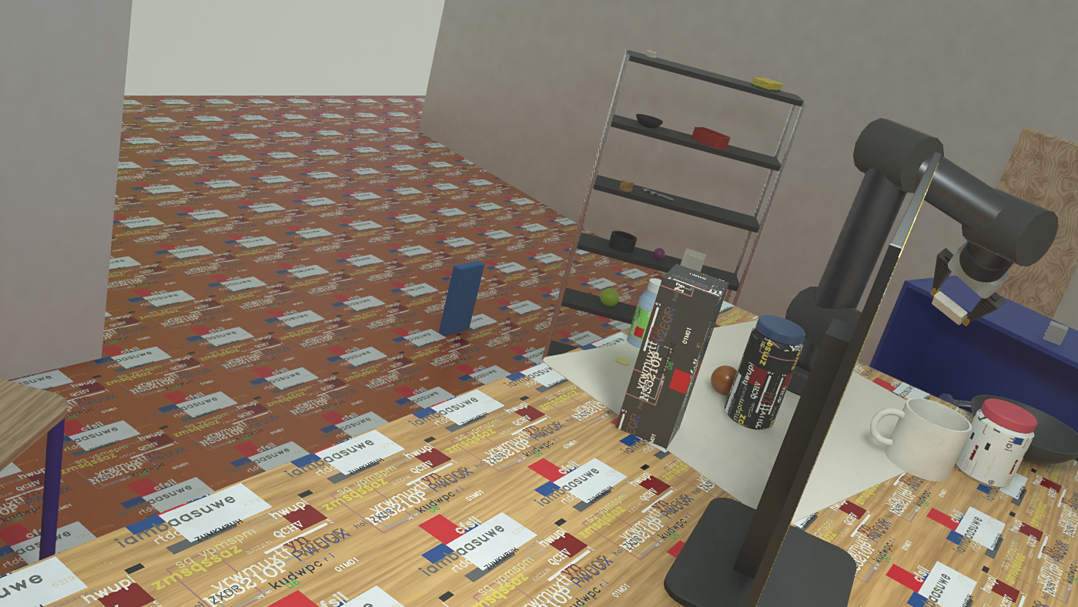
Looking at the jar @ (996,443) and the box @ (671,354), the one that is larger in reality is the box.
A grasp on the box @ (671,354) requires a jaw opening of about 0.08 m.
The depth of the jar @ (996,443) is 1.31 m.
